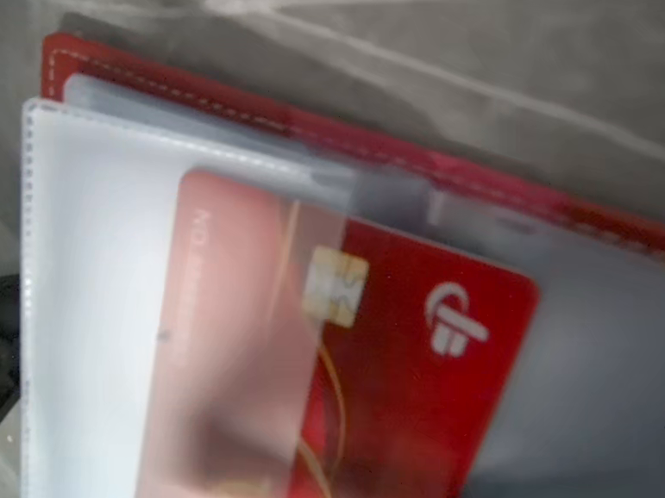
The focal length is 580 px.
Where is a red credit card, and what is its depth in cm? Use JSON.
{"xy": [341, 334], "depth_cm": 9.5}
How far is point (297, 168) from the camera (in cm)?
9.3
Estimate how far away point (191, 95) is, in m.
0.105
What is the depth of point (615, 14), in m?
0.072
